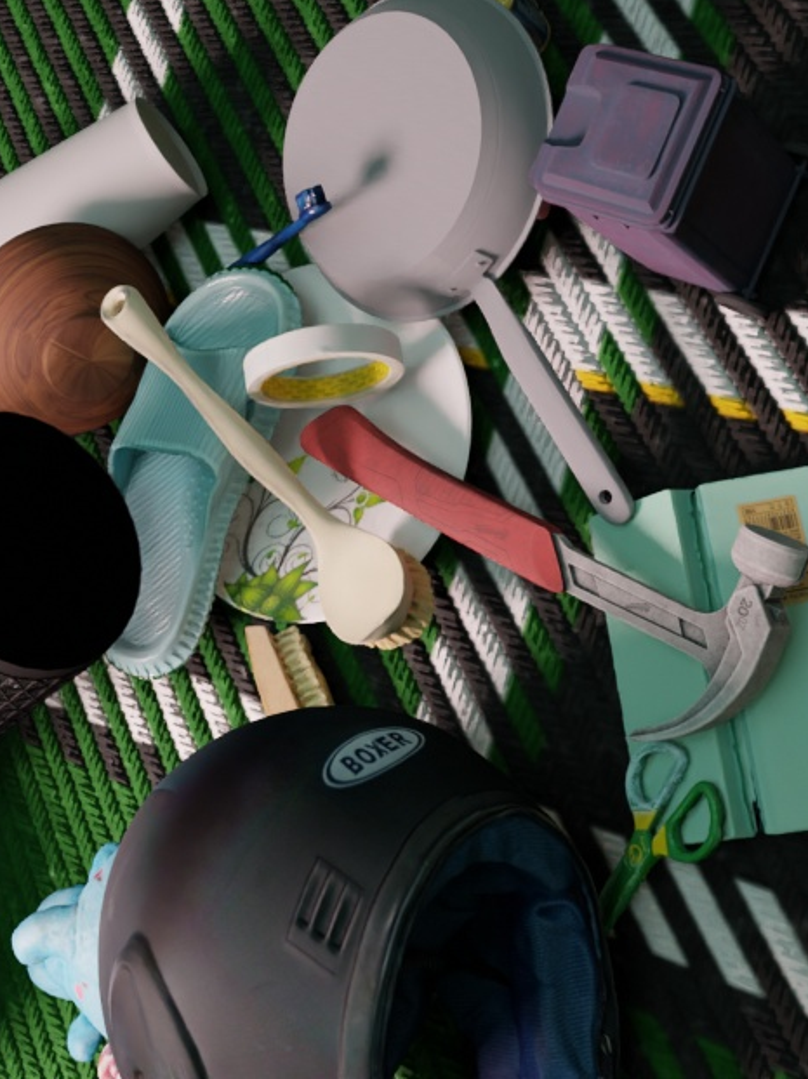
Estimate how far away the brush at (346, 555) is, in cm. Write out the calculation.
Edge pixels: (100, 305), (431, 622)
Physical size across the view ≈ 26.8 cm
Apparent size = √((431 − 100)² + (622 − 305)²) = 458 px
Focal length ≈ 1590 px
Distance from the camera = focal length × physical size / apparent size = 1590 × 26.8 / 458 = 93.0 cm
